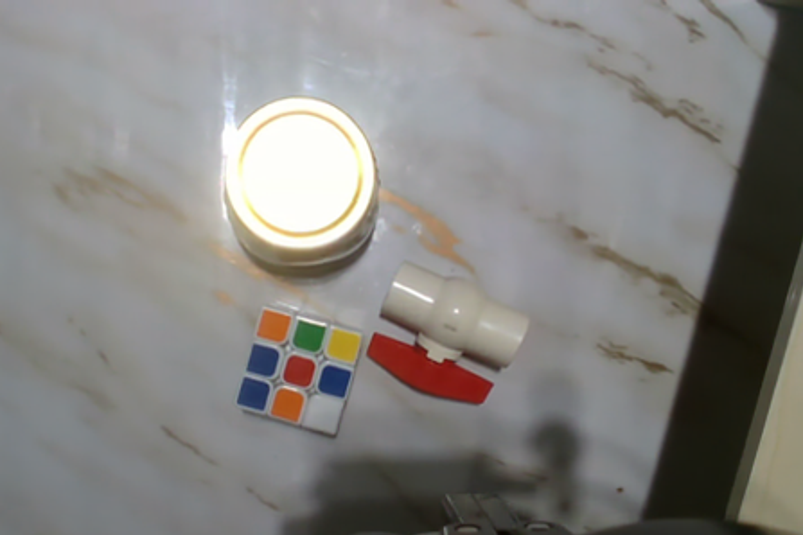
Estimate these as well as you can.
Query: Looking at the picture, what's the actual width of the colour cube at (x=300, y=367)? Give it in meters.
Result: 0.054 m
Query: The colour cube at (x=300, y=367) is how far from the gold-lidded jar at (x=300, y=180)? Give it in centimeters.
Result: Around 9.6 cm, point to point.
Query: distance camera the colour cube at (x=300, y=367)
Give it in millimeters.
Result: Looks like 414 mm.
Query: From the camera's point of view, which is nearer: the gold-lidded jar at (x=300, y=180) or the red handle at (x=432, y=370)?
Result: Looks like the gold-lidded jar.
